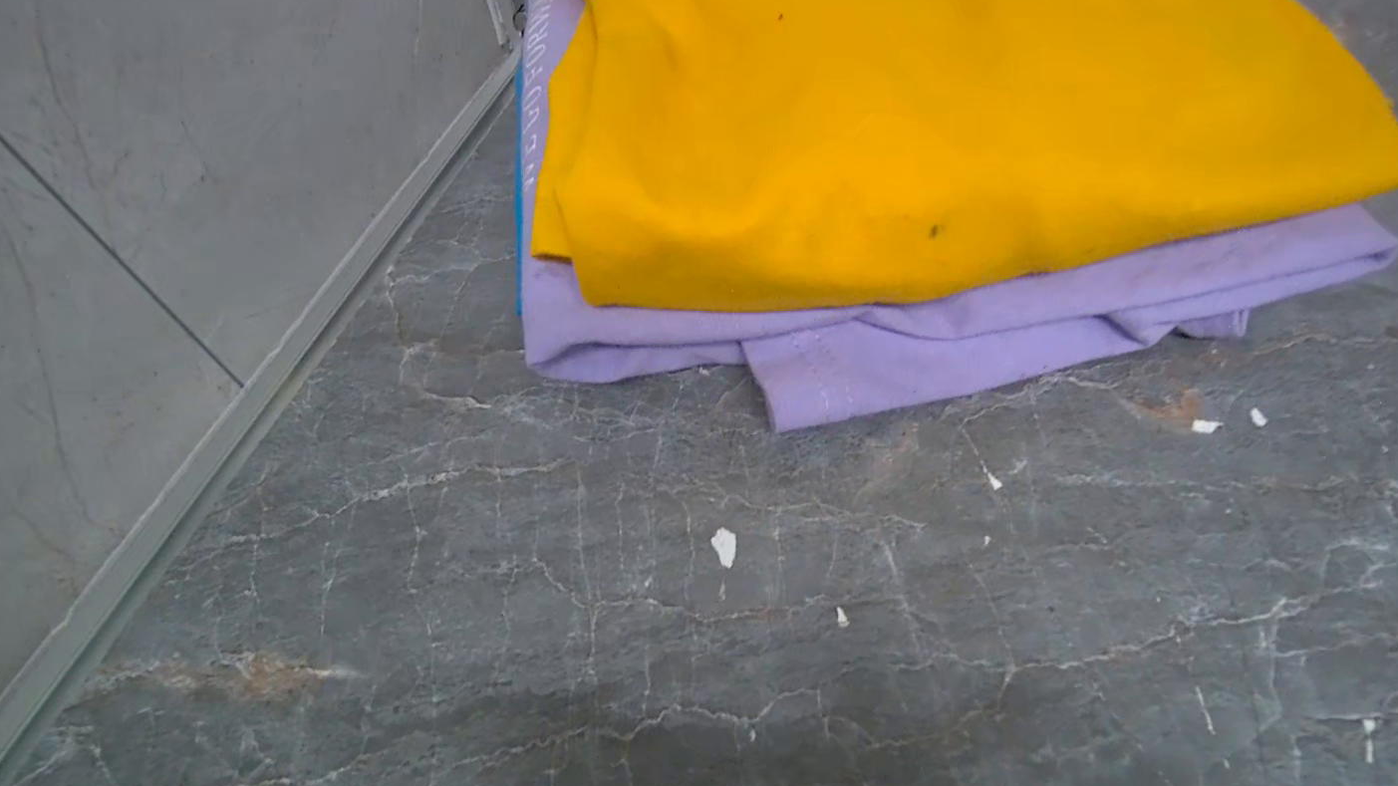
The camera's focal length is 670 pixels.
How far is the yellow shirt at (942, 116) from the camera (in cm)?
16.6
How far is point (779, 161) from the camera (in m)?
0.15
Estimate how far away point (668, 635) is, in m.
0.16
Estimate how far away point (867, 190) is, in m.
0.15
